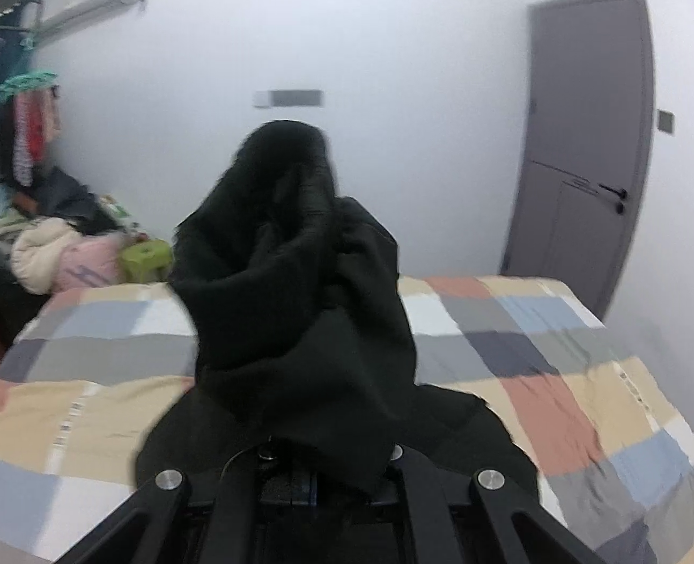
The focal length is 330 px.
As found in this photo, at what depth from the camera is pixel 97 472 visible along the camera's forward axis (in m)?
0.346

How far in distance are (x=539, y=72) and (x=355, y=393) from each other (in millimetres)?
2140

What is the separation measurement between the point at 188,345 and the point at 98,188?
4.857 ft

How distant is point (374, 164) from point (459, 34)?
0.942m

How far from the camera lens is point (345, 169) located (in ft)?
5.476

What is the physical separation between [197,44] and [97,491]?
5.943 feet

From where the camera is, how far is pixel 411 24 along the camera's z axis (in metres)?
1.322

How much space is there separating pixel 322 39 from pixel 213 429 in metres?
1.765

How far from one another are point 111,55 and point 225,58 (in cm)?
67.9

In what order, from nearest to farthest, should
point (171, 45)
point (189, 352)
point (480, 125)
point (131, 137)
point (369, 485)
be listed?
1. point (369, 485)
2. point (189, 352)
3. point (171, 45)
4. point (131, 137)
5. point (480, 125)

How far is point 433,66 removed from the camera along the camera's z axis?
1.442 m

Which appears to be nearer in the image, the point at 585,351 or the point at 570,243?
the point at 585,351

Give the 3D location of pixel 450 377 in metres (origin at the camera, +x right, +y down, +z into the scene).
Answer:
(0.209, 0.189, 0.619)

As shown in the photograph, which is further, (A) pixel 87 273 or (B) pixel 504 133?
(B) pixel 504 133

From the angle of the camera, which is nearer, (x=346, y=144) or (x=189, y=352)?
(x=189, y=352)

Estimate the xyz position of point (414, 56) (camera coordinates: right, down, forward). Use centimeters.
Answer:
(37.0, -118.4, 141.2)

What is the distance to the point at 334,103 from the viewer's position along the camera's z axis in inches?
58.89

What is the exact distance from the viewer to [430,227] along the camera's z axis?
188.1cm

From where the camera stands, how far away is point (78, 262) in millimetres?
1187

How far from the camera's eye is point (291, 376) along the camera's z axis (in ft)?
0.246

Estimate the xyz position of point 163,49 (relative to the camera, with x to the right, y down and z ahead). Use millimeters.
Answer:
(-913, -1220, 1180)

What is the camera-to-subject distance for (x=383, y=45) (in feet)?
4.494

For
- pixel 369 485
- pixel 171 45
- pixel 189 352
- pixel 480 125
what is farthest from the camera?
pixel 480 125
